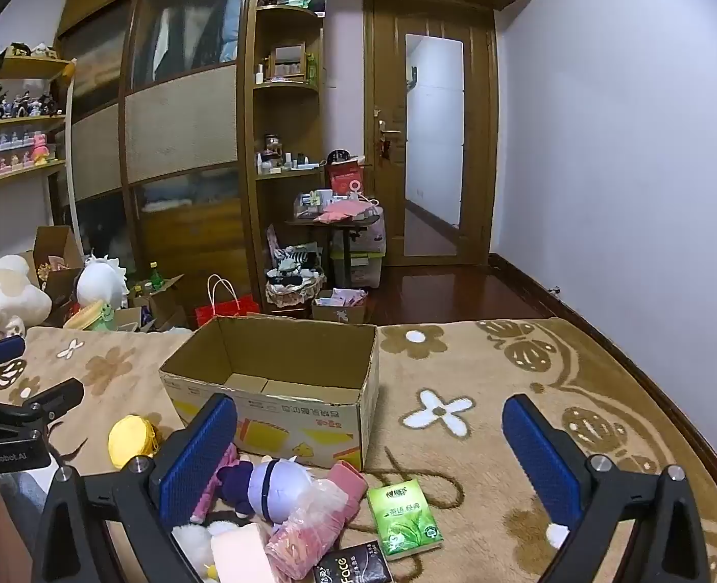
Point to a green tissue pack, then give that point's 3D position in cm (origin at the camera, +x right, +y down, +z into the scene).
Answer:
[405, 518], at (4.0, 20.1, 22.5)

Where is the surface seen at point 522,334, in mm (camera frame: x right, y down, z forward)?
(307, 78, 532)

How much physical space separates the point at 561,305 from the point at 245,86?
188.1 cm

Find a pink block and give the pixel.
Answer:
(246,569)

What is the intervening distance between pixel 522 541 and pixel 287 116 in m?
1.744

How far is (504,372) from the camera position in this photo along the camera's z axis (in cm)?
43.6

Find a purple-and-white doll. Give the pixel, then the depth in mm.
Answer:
(269, 488), 245 mm

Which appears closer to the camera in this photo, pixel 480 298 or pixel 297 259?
pixel 297 259

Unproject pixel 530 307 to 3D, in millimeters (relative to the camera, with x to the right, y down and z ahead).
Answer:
(1007, 88, 1650)

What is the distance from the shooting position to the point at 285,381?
1.476 feet

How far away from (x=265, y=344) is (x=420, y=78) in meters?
2.023

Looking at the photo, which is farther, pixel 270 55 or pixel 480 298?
pixel 480 298

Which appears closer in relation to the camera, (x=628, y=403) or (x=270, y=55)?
(x=628, y=403)

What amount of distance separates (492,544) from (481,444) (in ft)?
0.424

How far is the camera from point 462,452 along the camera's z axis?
313 mm

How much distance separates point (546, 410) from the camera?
1.145 feet

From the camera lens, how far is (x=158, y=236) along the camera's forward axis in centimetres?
142.4

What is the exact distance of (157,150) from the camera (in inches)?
46.55

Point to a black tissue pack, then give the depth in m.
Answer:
(354,572), 0.184 m

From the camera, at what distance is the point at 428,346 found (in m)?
0.519

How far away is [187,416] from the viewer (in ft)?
1.065
